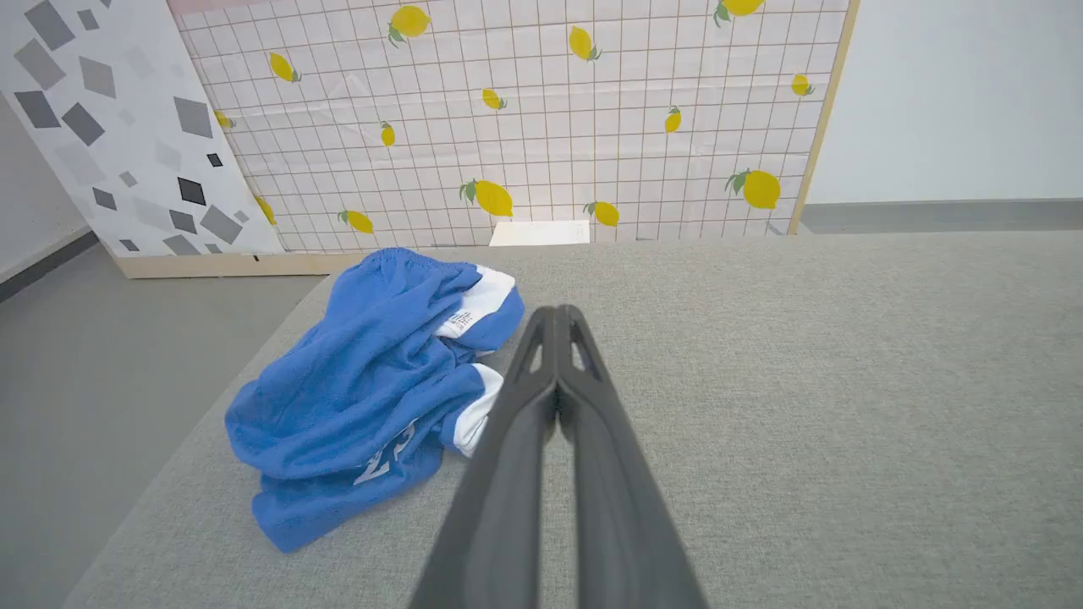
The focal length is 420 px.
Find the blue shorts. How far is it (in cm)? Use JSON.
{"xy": [365, 380], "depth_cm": 23.6}
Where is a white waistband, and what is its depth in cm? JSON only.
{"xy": [489, 293], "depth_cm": 30.6}
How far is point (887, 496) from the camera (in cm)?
20.6
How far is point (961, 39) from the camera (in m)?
0.83
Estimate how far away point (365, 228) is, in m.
1.01
